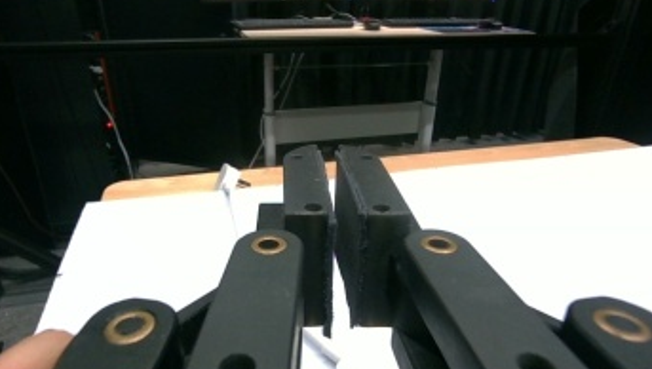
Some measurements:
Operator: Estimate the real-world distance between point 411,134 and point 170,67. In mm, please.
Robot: ~1175 mm
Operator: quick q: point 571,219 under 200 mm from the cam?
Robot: No
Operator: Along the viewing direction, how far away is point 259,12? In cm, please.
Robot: ~177.6 cm
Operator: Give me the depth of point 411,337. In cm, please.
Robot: ~8.0 cm
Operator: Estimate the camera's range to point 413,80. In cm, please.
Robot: ~214.2 cm
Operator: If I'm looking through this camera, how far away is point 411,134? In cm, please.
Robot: ~206.7 cm
